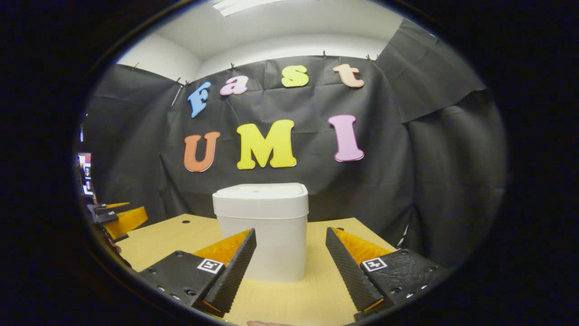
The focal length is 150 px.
What's the depth of the bin @ 262,231 in this frame? Answer: 25.1 centimeters
What's the depth of the surface at 253,66 in this frame? Answer: 87.1 centimeters
What's the depth of the surface at 394,140 in this frame? Answer: 69.2 centimeters
What's the depth of the surface at 322,169 in this frame? Answer: 76.5 centimeters
What's the depth of the surface at 277,86 in this frame? Answer: 84.5 centimeters
